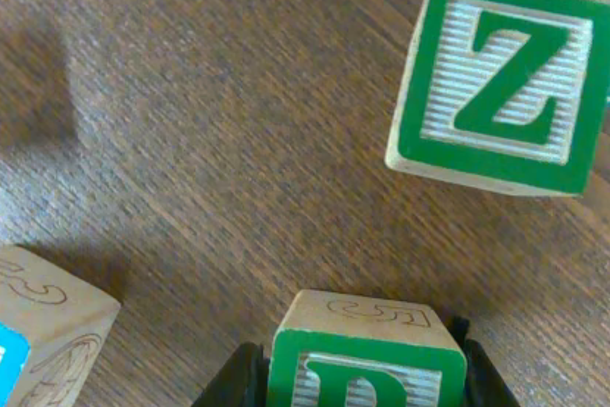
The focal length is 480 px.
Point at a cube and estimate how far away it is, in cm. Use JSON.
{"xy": [368, 373], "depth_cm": 7.5}
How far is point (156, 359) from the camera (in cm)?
10.9
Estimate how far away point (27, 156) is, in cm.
11.0
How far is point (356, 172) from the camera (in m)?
0.107
